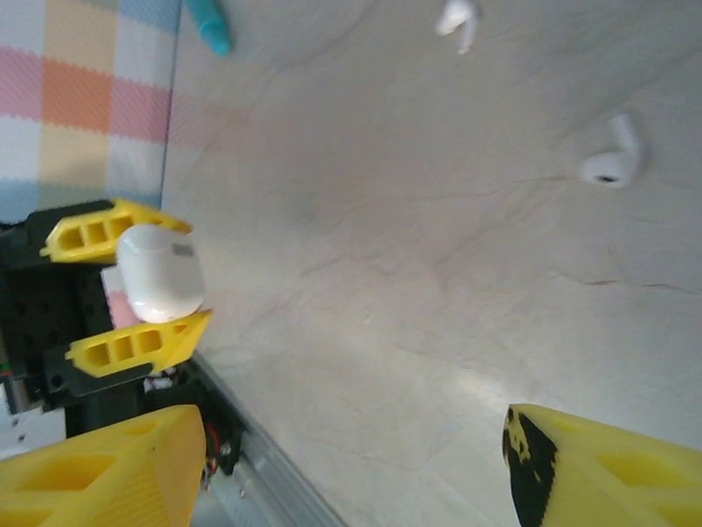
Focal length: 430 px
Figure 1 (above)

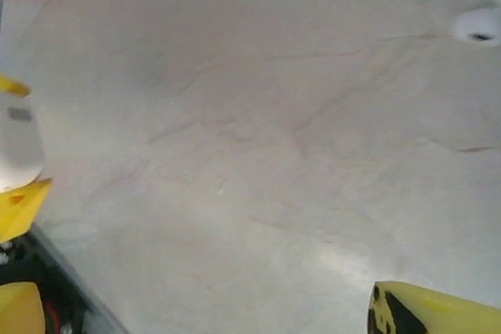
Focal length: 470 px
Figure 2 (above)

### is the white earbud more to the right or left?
right

